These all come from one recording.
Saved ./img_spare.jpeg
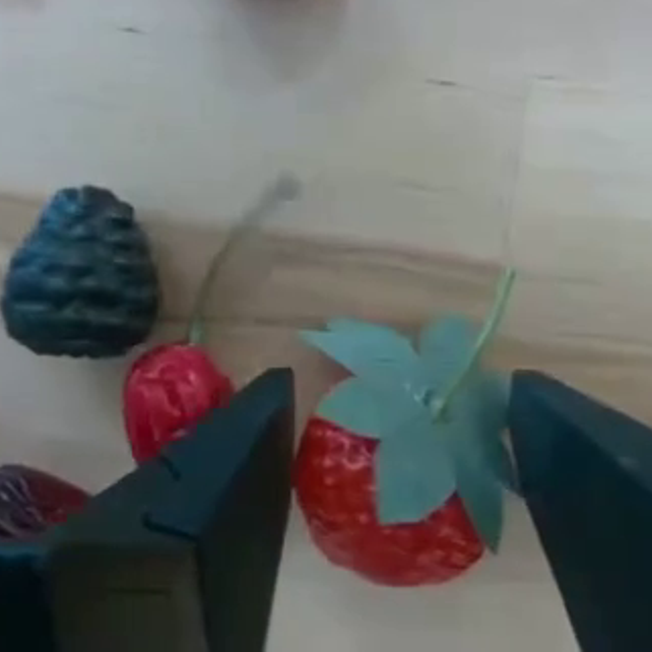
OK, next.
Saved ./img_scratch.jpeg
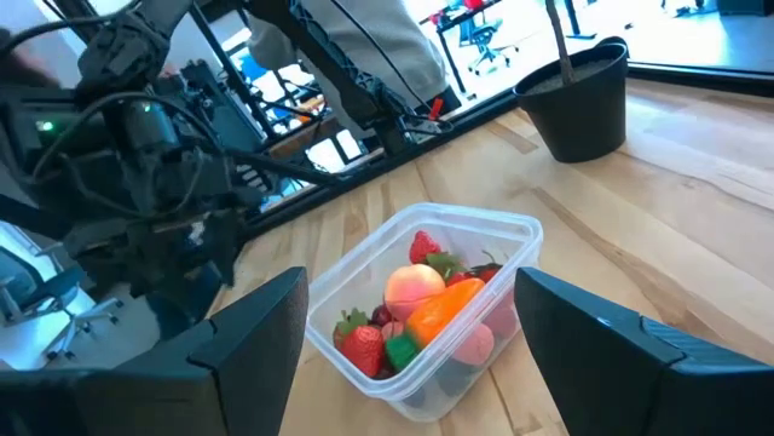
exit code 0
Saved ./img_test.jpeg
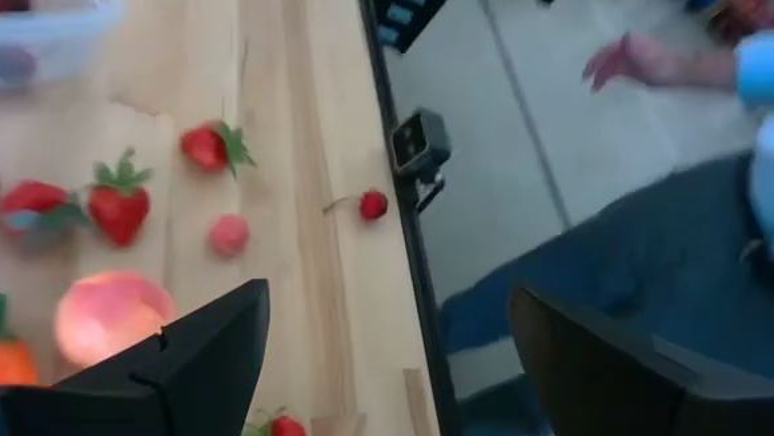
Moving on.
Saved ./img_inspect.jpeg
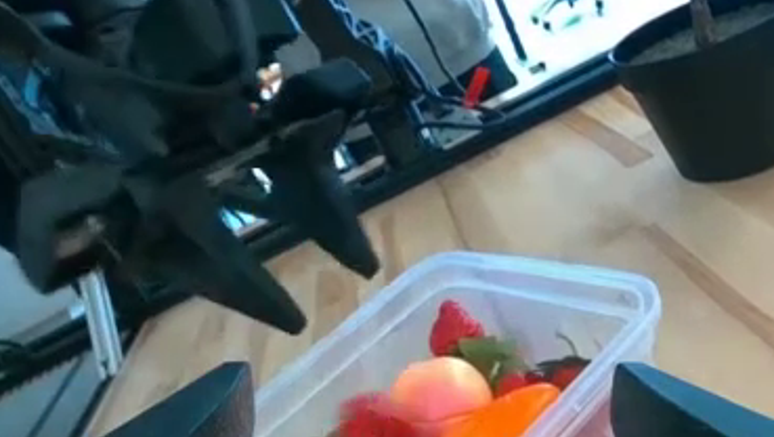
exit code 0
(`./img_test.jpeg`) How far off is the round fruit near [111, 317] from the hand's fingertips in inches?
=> 7.2in
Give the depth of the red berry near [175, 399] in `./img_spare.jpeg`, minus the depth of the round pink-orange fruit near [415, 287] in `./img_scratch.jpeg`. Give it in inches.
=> -8.3in
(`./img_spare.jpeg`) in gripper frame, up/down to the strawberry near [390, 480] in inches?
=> down 0.4in
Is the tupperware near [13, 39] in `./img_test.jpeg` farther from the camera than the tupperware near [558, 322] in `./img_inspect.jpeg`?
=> no
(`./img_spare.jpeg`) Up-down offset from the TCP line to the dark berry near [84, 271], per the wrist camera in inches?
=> up 0.9in
